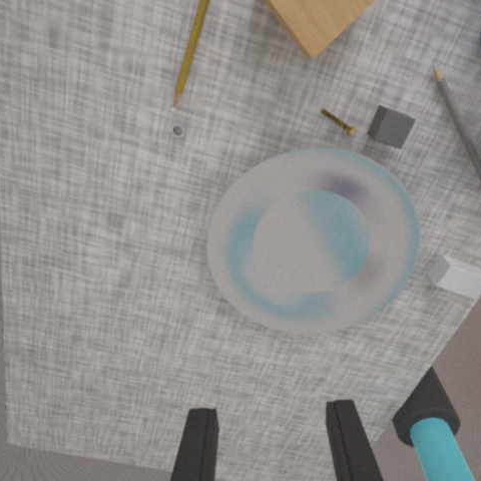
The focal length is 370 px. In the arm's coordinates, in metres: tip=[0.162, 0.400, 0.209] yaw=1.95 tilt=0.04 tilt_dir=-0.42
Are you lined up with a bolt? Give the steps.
Bolt: pixel (339, 121)
Where the gripper would land: (267, 172)
Gap right in the image ≈ 0.067 m
Gap up in the image ≈ 0.041 m
Image right, in the arm's axes = (cos(yaw), sin(yaw)) = (cos(1.95), sin(1.95)) = (-0.370, 0.929)
Image up, in the arm's axes = (-sin(yaw), cos(yaw)) = (-0.929, -0.370)
Move = gap right × image right + gap up × image up = 0.067 × (-0.370, 0.929) + 0.041 × (-0.929, -0.370) = (-0.063, 0.047) m
Target = tip + move = (0.162, 0.400) + (-0.063, 0.047) = (0.099, 0.447) m
Distance to move = √((-0.063)² + 0.047²) = 0.079 m
Lined up (within 0.02 m)? 0.079 ≥ 0.02, so no
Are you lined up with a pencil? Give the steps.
Pencil: pixel (190, 50)
Where the gripper would land: (267, 172)
Gap right in the image ≈ -0.059 m
Gap up in the image ≈ 0.103 m
Image right, in the arm's axes = (cos(yaw), sin(yaw)) = (cos(1.95), sin(1.95)) = (-0.370, 0.929)
Image up, in the arm's axes = (-sin(yaw), cos(yaw)) = (-0.929, -0.370)
Move = gap right × image right + gap up × image up = -0.059 × (-0.370, 0.929) + 0.103 × (-0.929, -0.370) = (-0.074, -0.093) m
Target = tip + move = (0.162, 0.400) + (-0.074, -0.093) = (0.088, 0.307) m
Distance to move = √((-0.074)² + (-0.093)²) = 0.119 m
Lined up (within 0.02 m)? 0.119 ≥ 0.02, so no
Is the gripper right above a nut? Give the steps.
Nut: pixel (174, 132)
Where the gripper would land: (267, 172)
Gap right in the image ≈ -0.083 m
Gap up in the image ≈ 0.037 m
Image right, in the arm's axes = (cos(yaw), sin(yaw)) = (cos(1.95), sin(1.95)) = (-0.370, 0.929)
Image up, in the arm's axes = (-sin(yaw), cos(yaw)) = (-0.929, -0.370)
Move = gap right × image right + gap up × image up = -0.083 × (-0.370, 0.929) + 0.037 × (-0.929, -0.370) = (-0.004, -0.091) m
Target = tip + move = (0.162, 0.400) + (-0.004, -0.091) = (0.158, 0.309) m
Distance to move = √((-0.004)² + (-0.091)²) = 0.091 m
Lined up (within 0.02 m)? 0.091 ≥ 0.02, so no
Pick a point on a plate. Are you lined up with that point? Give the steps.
Plate: pixel (314, 241)
Where the gripper would land: (267, 172)
Gap right in the image ≈ 0.047 m
Gap up in the image ≈ -0.082 m
Image right, in the arm's axes = (cos(yaw), sin(yaw)) = (cos(1.95), sin(1.95)) = (-0.370, 0.929)
Image up, in the arm's axes = (-sin(yaw), cos(yaw)) = (-0.929, -0.370)
Move = gap right × image right + gap up × image up = 0.047 × (-0.370, 0.929) + (-0.082) × (-0.929, -0.370) = (0.059, 0.074) m
Target = tip + move = (0.162, 0.400) + (0.059, 0.074) = (0.221, 0.474) m
Distance to move = √(0.059² + 0.074²) = 0.095 m
Lined up (within 0.02 m)? 0.095 ≥ 0.02, so no
